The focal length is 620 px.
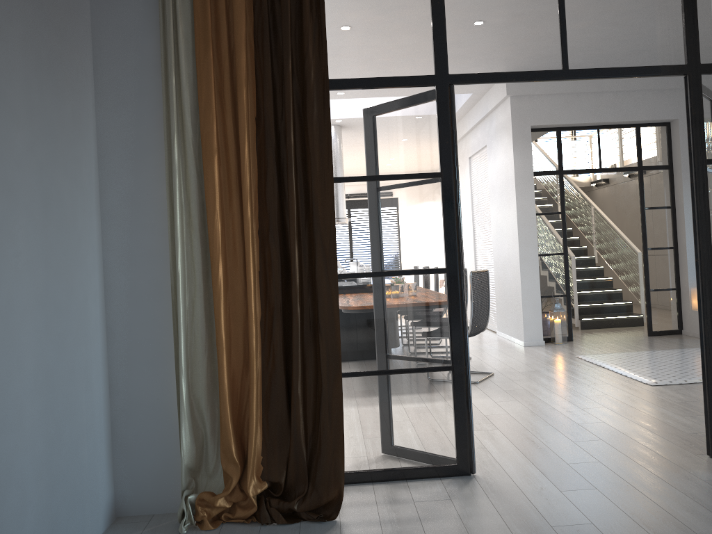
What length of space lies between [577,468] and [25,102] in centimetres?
313

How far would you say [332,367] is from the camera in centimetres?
284

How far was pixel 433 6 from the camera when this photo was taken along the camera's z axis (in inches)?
130

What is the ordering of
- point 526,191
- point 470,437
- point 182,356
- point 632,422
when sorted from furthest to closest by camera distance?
point 526,191
point 632,422
point 470,437
point 182,356

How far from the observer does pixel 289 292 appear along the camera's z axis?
117 inches

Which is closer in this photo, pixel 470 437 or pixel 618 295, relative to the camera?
pixel 470 437

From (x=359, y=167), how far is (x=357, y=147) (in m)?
0.11

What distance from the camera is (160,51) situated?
303 centimetres

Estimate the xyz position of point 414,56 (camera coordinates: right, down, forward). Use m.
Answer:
(0.31, -1.04, 3.31)

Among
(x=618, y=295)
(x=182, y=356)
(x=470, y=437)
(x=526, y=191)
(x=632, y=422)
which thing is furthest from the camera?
(x=618, y=295)

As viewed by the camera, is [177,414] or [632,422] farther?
[632,422]

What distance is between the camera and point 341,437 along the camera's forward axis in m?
2.81

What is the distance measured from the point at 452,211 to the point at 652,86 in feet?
18.5

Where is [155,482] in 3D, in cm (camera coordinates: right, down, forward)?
(-98, 113, 300)

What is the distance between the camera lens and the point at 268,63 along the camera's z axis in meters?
2.96

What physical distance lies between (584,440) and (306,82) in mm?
2691

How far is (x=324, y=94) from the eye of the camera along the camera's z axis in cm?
292

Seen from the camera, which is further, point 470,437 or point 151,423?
point 470,437

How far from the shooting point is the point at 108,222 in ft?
9.88

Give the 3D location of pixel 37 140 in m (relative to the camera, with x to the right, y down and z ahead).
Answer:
(-1.23, -0.43, 2.39)

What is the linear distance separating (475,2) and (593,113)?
16.0 feet

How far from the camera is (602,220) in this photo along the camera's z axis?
9978mm

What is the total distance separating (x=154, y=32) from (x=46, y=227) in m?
1.18
